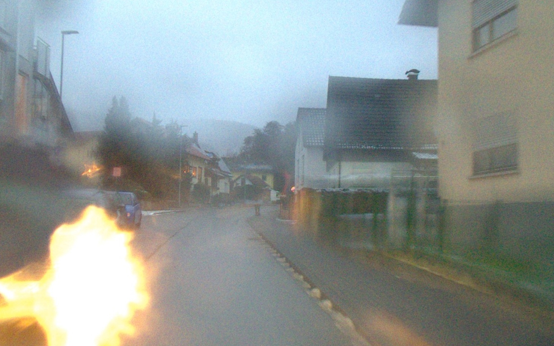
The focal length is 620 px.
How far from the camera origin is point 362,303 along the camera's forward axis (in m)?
7.83

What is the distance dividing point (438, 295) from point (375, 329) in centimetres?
227

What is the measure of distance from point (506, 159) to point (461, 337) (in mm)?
9299

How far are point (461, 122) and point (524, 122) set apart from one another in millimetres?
2737

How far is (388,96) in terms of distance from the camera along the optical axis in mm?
41823

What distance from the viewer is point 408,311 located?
7.36m

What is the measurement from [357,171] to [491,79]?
24.4 metres

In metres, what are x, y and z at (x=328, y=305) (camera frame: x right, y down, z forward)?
(0.68, 1.66, 8.15)

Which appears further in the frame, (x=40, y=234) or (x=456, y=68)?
(x=456, y=68)

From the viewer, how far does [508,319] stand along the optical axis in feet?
22.8

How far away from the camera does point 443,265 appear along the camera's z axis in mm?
10630

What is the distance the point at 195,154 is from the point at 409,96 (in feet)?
136

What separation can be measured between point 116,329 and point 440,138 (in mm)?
12044

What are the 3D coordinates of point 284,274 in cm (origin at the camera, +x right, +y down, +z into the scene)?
(12, 177, 1119)

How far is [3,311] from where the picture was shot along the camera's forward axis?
6508 mm

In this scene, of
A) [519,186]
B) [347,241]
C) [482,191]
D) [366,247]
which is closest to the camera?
[519,186]

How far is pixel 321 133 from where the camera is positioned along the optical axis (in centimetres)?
4957

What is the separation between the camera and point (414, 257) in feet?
39.9

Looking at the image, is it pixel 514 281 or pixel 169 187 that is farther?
pixel 169 187

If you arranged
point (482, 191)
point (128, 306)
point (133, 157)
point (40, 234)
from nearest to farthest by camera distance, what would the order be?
point (40, 234)
point (128, 306)
point (482, 191)
point (133, 157)

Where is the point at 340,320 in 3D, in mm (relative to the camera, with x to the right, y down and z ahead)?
(754, 1666, 7279)

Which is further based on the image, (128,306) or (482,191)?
(482,191)

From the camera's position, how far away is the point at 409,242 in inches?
525
